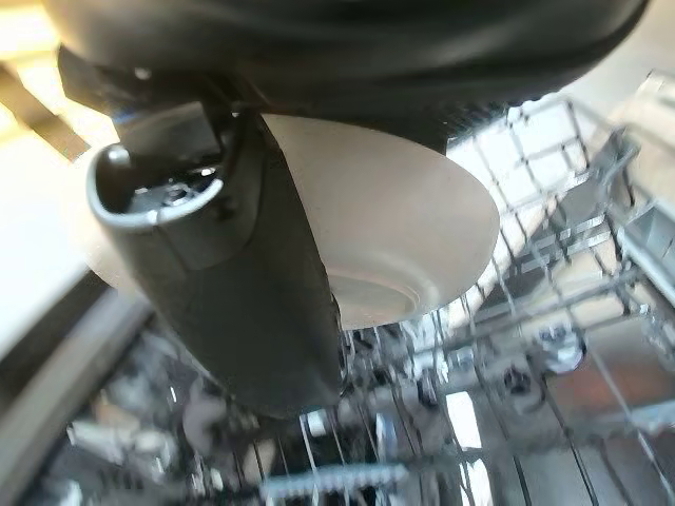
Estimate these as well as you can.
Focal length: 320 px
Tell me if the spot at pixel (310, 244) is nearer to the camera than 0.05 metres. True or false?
False
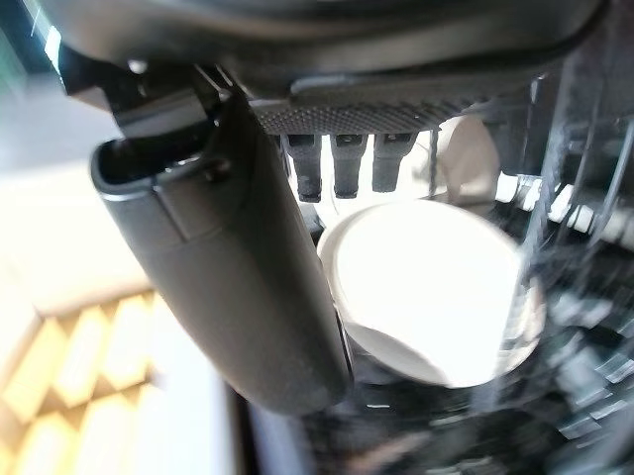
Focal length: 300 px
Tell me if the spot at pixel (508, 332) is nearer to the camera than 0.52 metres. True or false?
True
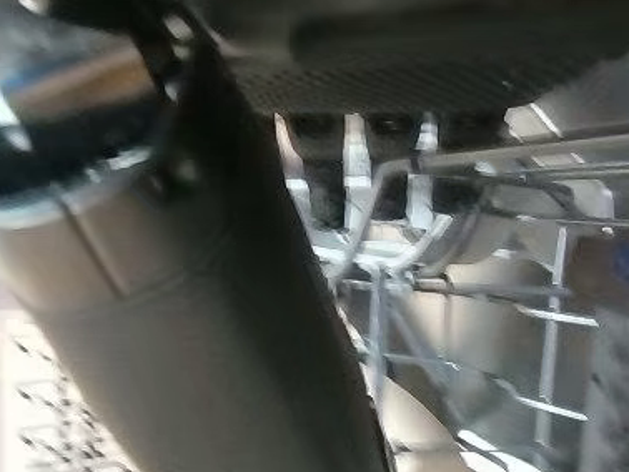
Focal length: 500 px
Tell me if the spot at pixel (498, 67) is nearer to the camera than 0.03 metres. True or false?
False
